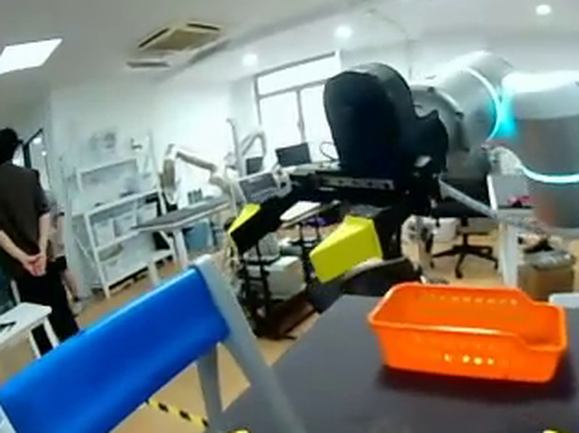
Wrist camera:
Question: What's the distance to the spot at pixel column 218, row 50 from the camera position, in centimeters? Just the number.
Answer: 452.8

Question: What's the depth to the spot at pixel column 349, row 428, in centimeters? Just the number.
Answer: 45.0

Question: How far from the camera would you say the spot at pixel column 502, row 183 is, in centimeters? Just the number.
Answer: 224.3

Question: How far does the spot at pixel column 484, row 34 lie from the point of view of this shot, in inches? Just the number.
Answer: 173.4

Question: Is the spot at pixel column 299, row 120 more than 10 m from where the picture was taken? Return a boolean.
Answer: false

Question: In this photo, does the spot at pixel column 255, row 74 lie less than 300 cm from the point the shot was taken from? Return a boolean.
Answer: false

